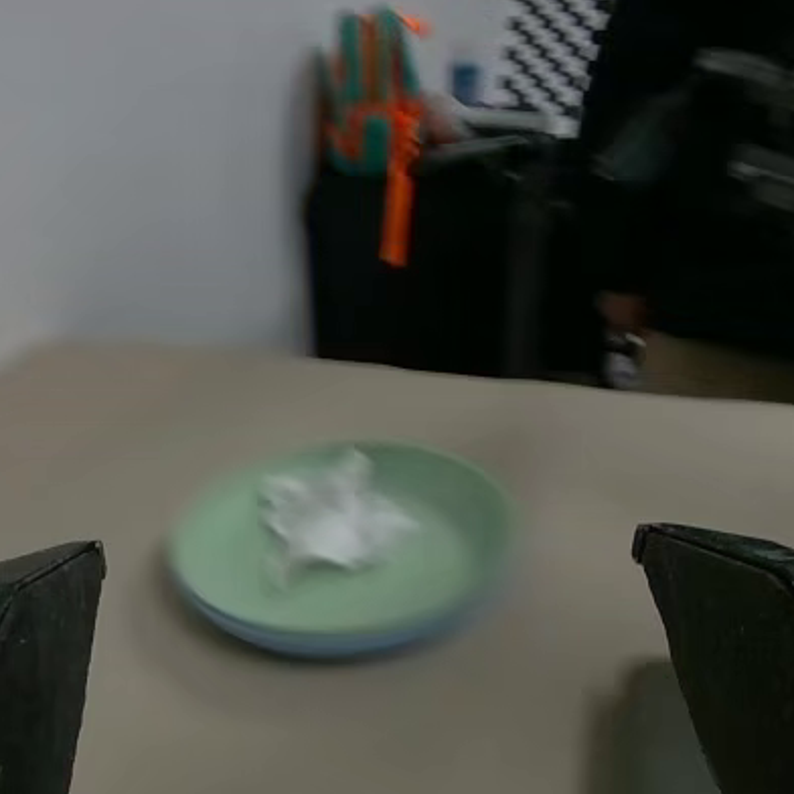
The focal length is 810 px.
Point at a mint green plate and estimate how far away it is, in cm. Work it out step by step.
Position in the image: (448, 564)
Endpoints: (170, 545), (510, 532)
Apparent size = sqrt((510 - 170)**2 + (545 - 532)**2) = 340 px
True size ~ 18.3 cm
Depth = focal length * true size / apparent size = 810 * 18.3 / 340 = 43.6 cm
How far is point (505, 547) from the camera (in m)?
0.418
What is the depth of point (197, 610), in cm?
42.1
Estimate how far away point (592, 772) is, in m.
0.315
